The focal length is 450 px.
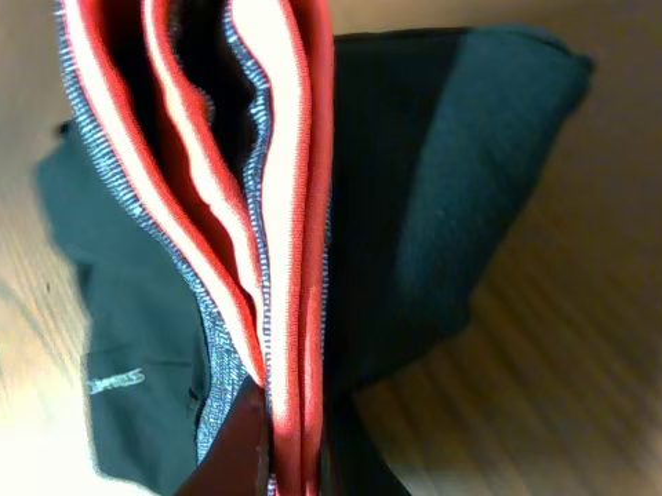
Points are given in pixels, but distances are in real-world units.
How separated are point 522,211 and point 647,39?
67mm

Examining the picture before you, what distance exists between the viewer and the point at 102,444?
258mm

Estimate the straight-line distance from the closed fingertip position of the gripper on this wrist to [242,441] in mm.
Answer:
31

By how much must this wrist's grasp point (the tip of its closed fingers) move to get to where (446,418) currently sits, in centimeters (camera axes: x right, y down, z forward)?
(5.4, 3.5, 9.2)

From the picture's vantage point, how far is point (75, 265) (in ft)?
0.891

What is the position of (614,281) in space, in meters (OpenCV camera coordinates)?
(0.098, 0.012, 0.161)

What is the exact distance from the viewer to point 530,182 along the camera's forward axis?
0.170m

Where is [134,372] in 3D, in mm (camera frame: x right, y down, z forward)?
(-111, 70, 244)

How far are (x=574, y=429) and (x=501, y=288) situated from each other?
56 mm

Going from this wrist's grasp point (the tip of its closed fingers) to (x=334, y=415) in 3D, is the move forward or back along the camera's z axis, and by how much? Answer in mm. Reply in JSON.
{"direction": "back", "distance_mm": 20}

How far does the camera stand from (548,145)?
167 millimetres

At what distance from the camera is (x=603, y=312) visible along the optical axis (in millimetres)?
163

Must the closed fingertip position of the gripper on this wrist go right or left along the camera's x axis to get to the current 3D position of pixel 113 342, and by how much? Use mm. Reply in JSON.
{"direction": "left", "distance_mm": 120}

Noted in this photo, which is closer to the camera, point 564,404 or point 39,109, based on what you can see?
point 564,404

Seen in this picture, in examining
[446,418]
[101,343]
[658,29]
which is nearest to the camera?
[658,29]

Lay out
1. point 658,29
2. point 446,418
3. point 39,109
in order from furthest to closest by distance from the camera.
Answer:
point 39,109 > point 446,418 > point 658,29

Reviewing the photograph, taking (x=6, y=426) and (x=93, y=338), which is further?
(x=6, y=426)

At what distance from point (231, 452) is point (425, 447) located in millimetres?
150

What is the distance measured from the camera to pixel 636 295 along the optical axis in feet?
0.522

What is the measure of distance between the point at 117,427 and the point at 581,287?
247 millimetres

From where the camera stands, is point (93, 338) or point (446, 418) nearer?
point (446, 418)

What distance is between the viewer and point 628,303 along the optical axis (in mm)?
160

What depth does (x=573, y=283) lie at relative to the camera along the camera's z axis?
6.55 inches

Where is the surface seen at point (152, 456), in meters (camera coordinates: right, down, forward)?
(-0.100, 0.117, 0.243)

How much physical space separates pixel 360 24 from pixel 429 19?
0.097 ft

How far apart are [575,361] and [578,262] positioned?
0.036 m

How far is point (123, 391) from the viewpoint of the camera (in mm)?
248
